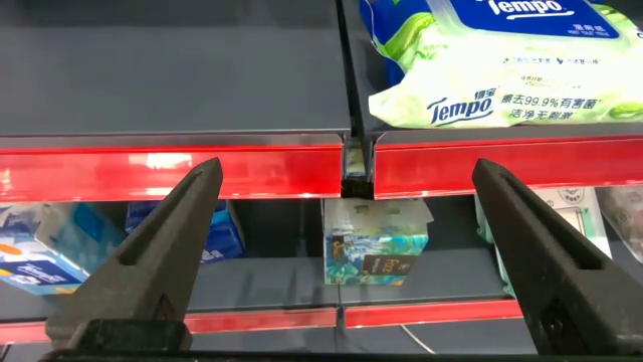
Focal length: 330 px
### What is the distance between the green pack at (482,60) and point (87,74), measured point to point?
I get 11.3 inches.

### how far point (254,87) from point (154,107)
I'd say 3.0 inches.

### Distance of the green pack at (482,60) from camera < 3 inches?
no

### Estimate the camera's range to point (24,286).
20.8 inches.

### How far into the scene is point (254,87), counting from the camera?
It's roughly 10.1 inches from the lens.

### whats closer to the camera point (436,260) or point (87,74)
Point (87,74), it seems.

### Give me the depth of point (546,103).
It's 7.4 inches away.

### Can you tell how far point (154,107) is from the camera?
Point (154,107) sits about 9.7 inches away.

